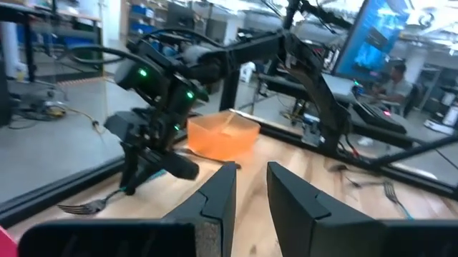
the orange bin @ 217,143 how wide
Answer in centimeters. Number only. 19.5
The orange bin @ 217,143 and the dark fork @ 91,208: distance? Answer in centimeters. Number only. 28.8
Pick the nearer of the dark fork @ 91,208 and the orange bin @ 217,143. dark fork
